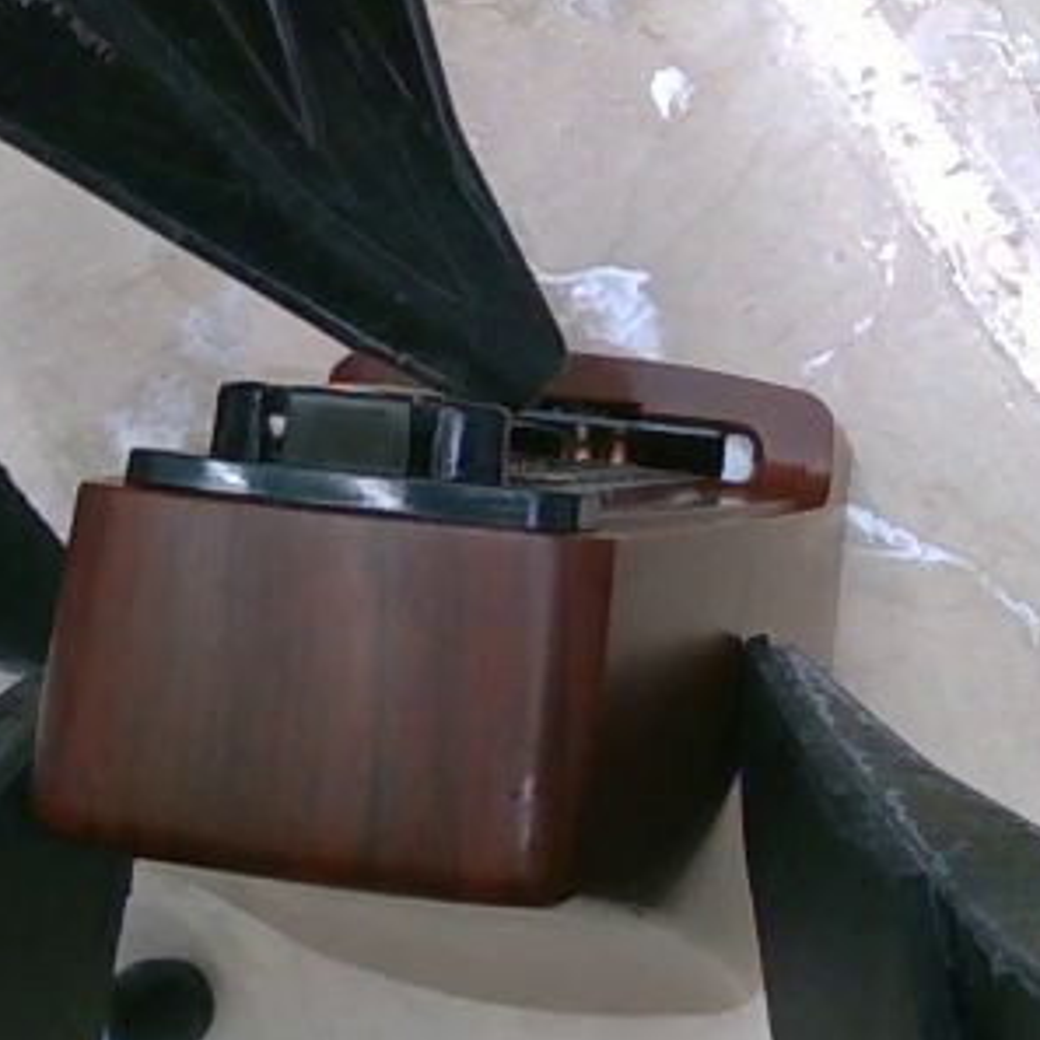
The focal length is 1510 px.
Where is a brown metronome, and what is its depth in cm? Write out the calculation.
Position in the image: (407, 614)
Opposite edges: (411, 894), (468, 404)
Span in the image = sqrt((468 - 411)^2 + (894 - 404)^2) = 493 px
Physical span ≈ 3.3 cm
Depth = focal length * physical span / span in the image = 1510 * 3.3 / 493 = 10.1 cm
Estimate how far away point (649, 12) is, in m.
0.316
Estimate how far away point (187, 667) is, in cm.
9.9
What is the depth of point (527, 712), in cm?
9.5
